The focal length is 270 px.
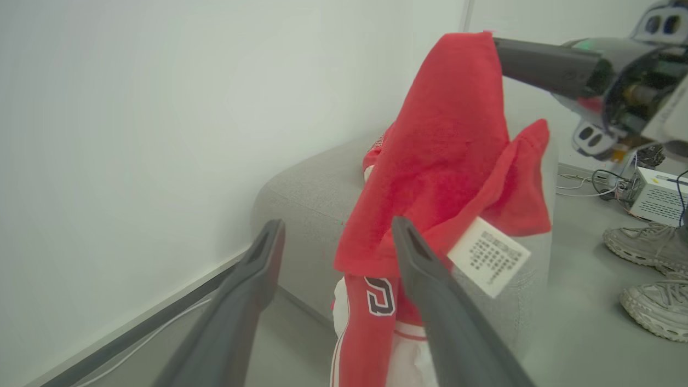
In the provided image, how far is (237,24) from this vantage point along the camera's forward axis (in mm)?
544

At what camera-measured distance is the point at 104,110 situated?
1.372 feet

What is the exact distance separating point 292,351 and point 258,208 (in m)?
0.328

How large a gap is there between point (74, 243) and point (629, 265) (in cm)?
150.5

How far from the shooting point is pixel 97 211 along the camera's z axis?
0.451 meters

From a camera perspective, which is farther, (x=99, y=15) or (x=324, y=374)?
(x=324, y=374)

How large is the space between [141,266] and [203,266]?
0.151 m

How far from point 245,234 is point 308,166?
0.302 metres

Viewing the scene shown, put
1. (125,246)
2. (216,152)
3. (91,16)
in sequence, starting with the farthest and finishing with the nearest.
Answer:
1. (216,152)
2. (125,246)
3. (91,16)

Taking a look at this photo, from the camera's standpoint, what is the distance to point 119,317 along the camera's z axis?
0.534m

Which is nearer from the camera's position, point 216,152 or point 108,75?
point 108,75

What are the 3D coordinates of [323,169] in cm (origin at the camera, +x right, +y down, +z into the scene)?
(-4.3, -5.1, 58.1)

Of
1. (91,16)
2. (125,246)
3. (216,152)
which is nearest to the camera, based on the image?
(91,16)

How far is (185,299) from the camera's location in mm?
647

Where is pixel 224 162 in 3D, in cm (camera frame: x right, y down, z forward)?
(-27.9, -7.3, 62.9)

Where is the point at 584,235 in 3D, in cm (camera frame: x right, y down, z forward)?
(94.0, 16.4, 99.7)

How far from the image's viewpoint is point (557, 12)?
1179mm

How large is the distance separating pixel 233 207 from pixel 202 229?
9.2 centimetres

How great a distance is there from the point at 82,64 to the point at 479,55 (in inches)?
20.76

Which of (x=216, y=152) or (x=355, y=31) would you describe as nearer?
(x=216, y=152)

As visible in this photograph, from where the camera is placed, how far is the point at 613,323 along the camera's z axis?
0.641m

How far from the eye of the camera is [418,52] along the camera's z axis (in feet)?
4.055

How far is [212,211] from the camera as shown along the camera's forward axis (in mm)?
646
